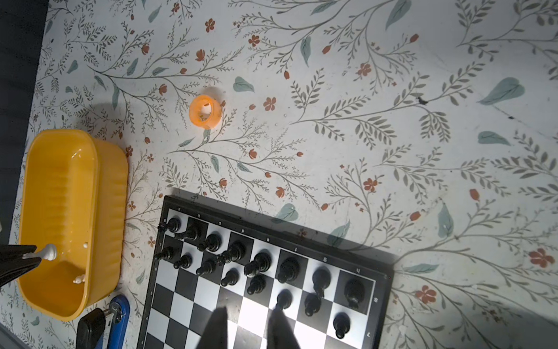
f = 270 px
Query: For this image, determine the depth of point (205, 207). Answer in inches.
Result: approx. 12.9 inches
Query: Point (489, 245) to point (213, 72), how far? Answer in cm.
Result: approx. 34.3 centimetres
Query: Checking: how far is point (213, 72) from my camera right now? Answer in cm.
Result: approx. 35.0 centimetres
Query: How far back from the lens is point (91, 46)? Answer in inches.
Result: approx. 16.8 inches
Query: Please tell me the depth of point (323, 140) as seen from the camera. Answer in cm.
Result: approx. 30.3 centimetres
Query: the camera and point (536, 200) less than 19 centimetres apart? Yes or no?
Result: no
